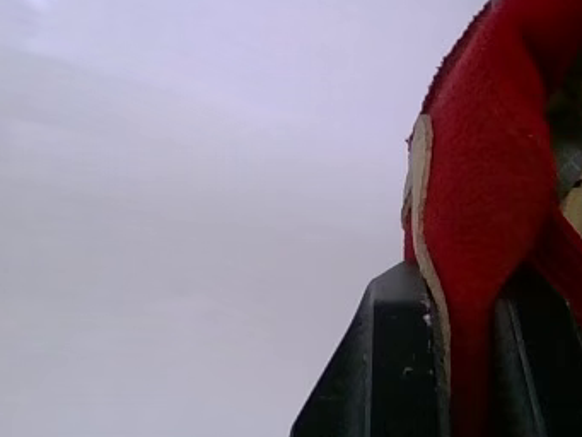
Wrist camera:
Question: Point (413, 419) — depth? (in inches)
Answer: 2.4 inches.

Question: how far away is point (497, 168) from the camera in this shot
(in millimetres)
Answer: 76 millimetres.

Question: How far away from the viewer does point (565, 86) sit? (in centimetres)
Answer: 9.8 centimetres.

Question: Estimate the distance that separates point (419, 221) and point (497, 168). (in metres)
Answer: 0.011 metres.

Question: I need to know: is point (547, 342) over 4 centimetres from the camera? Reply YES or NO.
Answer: YES.

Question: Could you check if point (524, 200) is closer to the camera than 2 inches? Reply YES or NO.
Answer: NO.

